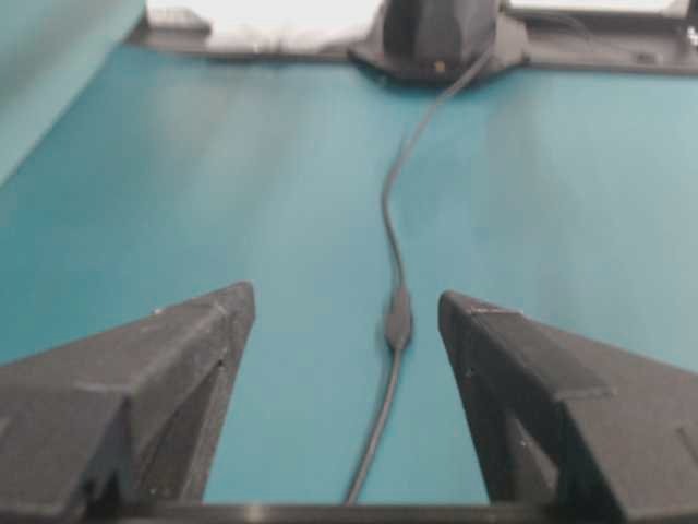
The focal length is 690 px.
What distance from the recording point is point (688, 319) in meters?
0.423

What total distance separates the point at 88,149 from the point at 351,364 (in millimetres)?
301

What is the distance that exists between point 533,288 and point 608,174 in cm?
14.6

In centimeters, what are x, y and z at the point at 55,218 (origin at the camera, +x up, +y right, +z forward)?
(2.8, -20.0, 49.1)

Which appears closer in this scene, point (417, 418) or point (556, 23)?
point (417, 418)

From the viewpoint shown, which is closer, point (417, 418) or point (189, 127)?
point (417, 418)

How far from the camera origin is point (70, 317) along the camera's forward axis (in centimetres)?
41.9

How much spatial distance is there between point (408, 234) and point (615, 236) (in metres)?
0.145

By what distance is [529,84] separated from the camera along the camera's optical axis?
0.632m

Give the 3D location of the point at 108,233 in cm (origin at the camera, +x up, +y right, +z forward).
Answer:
(1.7, -15.8, 48.0)

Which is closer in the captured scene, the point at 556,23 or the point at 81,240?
the point at 81,240

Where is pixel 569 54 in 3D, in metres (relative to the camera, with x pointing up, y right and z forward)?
(0.192, 0.220, 0.653)

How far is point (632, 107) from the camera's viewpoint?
0.600m

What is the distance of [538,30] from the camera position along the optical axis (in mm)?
691

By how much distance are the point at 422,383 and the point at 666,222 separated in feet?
0.773

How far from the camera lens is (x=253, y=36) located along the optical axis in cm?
66.1

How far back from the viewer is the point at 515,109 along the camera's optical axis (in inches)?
23.61

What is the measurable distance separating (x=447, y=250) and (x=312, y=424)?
170mm

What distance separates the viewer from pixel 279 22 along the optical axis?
659mm

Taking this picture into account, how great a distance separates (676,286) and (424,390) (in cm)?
18.7

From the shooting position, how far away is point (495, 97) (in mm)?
616
